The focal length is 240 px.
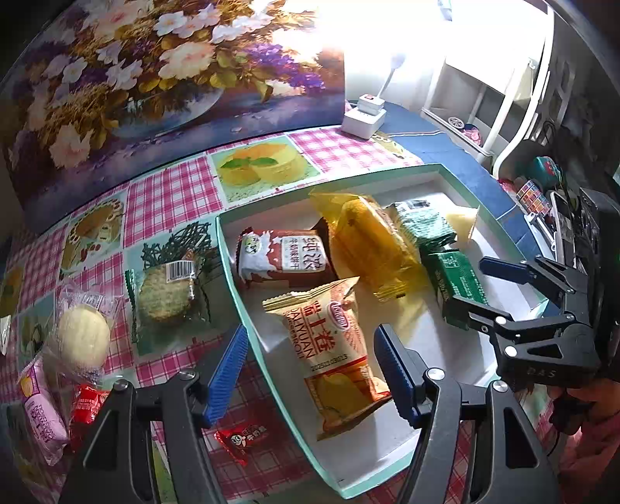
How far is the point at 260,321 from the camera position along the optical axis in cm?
17.3

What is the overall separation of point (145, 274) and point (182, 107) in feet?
0.77

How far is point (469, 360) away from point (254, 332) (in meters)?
0.18

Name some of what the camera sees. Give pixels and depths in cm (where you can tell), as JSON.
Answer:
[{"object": "pink packet", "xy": [39, 421]}, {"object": "cream-and-orange bun packet", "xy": [329, 349], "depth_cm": 12.7}, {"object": "green round cake", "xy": [167, 297], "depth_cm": 15.7}, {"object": "red-and-white milk cake", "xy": [285, 258], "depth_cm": 17.3}, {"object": "pale bun", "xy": [81, 341]}]

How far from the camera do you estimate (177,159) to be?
280 millimetres

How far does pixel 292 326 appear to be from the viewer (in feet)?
0.45

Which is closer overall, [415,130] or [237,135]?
[237,135]

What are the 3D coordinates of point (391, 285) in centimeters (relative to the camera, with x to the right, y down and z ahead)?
(6.1, 1.4, 16.8)

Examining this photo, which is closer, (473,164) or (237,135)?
(237,135)

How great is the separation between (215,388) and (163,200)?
0.809 ft

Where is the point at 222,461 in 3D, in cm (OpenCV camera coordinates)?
(-6.0, 13.6, 11.6)

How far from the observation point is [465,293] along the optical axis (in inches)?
6.55

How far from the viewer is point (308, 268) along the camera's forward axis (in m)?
0.17

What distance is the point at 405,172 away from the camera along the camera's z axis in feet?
0.83

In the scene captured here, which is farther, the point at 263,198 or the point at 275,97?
the point at 275,97

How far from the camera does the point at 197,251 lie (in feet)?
0.67

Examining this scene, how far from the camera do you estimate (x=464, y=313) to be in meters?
0.15

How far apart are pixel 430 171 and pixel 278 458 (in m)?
0.35
